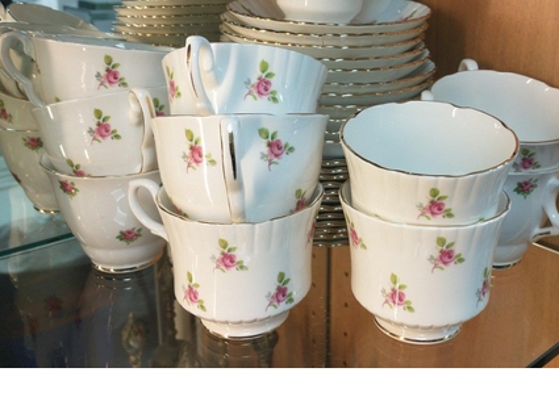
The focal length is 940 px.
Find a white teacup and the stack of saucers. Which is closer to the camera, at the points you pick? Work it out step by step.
White teacup: at (236, 264), depth ≈ 48.7 cm
Stack of saucers: at (349, 65), depth ≈ 57.0 cm
Depths: 48.7 < 57.0
Closer: white teacup
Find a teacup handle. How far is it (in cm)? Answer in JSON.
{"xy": [233, 168], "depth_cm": 47.2}
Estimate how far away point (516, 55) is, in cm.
59.5
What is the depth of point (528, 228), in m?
0.553
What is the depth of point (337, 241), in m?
0.590
